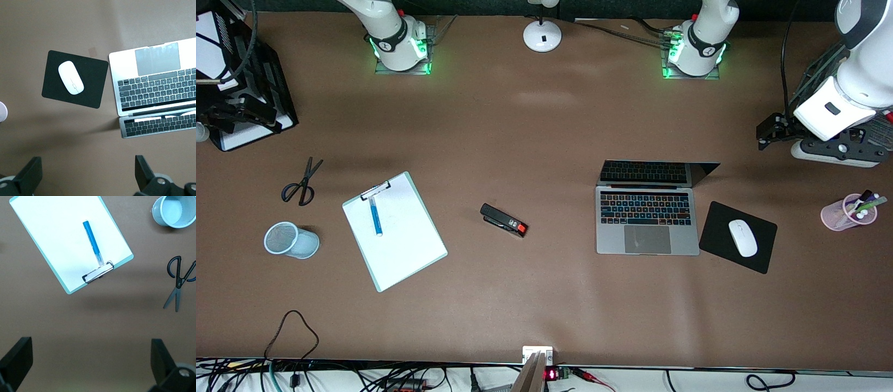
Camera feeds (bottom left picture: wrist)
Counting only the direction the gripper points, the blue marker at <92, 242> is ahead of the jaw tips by 0.397 m.
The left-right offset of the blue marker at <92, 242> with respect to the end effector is 0.025 m left.
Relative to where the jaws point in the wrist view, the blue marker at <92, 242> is 0.090 m up.
